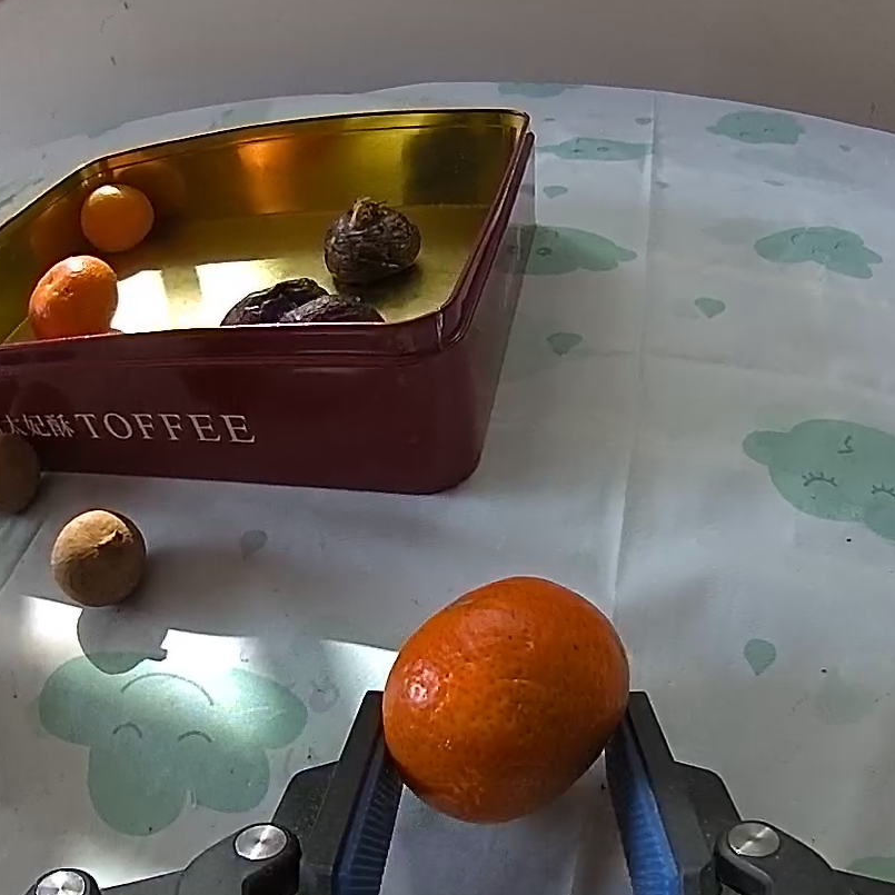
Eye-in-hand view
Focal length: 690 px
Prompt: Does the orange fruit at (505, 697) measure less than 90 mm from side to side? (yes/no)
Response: yes

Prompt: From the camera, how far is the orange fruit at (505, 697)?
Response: 9.3 cm

